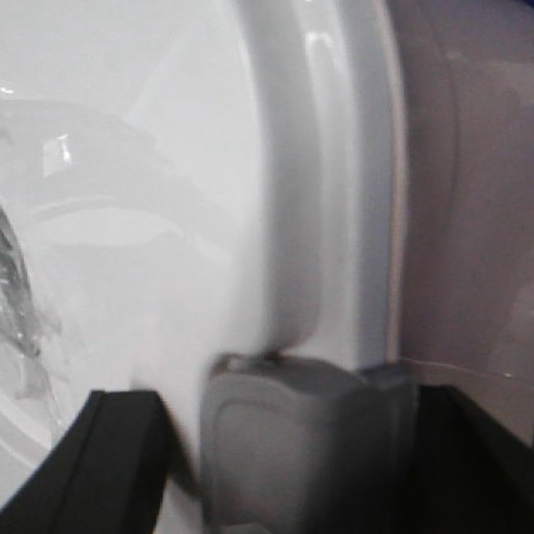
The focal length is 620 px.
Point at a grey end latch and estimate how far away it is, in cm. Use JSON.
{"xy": [308, 438], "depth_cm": 8.2}
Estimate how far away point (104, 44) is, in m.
0.10
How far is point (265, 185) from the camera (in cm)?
8.5
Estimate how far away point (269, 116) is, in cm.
8.2
